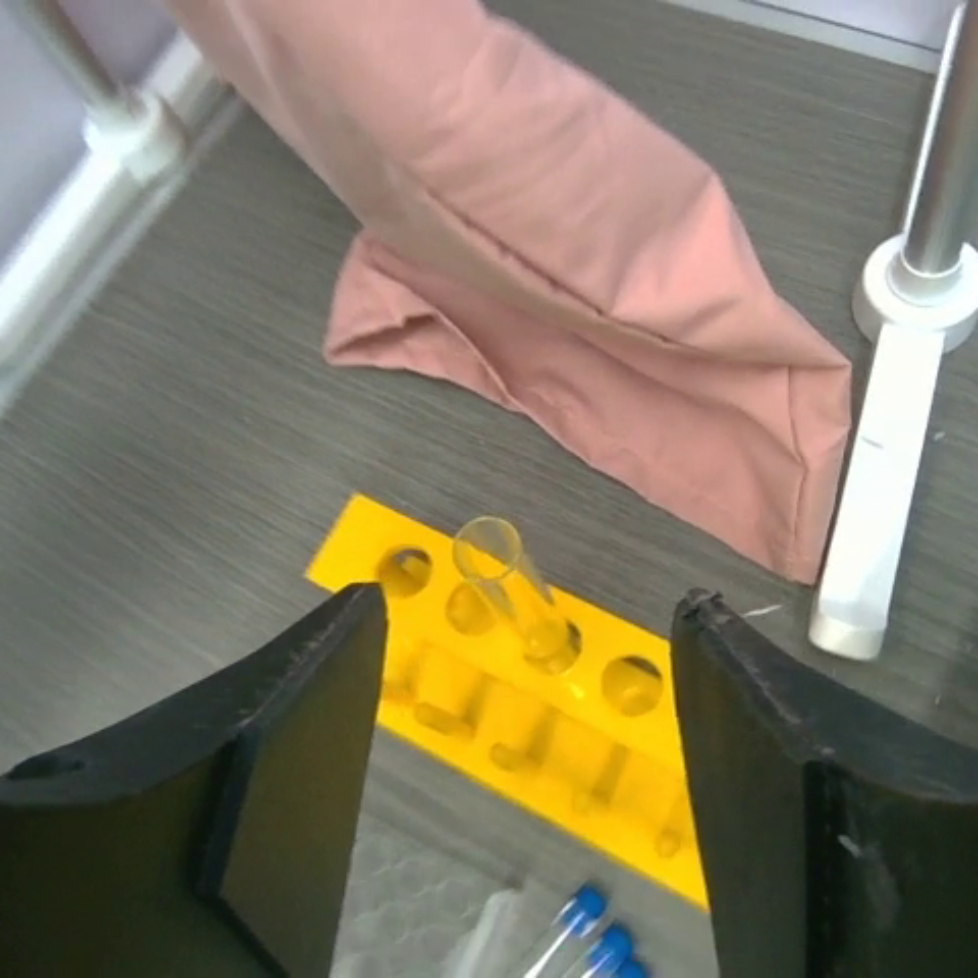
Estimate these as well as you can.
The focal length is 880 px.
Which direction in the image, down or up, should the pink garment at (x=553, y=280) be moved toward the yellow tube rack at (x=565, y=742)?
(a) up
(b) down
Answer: b
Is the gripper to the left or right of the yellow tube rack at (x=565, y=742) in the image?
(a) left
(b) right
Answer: a
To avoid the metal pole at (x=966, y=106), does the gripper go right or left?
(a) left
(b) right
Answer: a
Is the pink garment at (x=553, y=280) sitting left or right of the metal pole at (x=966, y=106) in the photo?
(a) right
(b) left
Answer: b
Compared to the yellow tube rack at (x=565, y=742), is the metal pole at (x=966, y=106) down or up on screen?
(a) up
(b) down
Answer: a
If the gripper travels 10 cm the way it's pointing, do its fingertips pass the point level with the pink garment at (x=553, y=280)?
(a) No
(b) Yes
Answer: a
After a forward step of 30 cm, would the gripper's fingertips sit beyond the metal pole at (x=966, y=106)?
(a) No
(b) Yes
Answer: b
